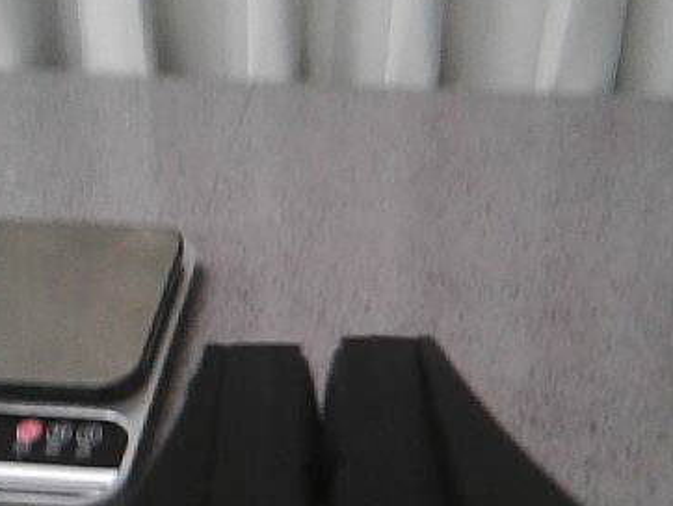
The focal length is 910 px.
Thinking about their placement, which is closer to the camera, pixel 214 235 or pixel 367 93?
pixel 214 235

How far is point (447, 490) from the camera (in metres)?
0.086

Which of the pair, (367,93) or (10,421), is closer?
(10,421)

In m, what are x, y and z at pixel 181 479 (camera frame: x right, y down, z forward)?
(-0.014, 0.020, 0.086)

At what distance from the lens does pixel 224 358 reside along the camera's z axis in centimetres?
10.7

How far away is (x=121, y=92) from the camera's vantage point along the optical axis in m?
0.790

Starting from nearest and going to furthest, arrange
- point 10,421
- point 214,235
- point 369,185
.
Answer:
1. point 10,421
2. point 214,235
3. point 369,185

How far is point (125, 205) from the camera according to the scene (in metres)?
0.643

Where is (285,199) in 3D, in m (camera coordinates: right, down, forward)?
(-0.037, -0.038, 0.654)

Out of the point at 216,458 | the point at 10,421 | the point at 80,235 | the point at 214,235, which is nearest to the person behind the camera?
the point at 216,458

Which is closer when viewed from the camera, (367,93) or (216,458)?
(216,458)

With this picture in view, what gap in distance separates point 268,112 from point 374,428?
68.6 centimetres

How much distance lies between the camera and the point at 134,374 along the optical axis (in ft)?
1.520

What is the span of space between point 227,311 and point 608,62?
45.1cm

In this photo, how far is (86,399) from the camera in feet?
1.503

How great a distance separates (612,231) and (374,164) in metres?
0.179

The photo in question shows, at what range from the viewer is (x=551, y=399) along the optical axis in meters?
0.503

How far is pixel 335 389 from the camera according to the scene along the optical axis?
0.103m

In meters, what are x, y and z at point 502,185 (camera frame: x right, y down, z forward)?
(0.122, -0.050, 0.678)

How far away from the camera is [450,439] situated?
90mm

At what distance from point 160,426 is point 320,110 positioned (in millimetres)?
367

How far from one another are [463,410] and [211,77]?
0.786 metres

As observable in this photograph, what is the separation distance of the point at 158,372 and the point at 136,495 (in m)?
0.409
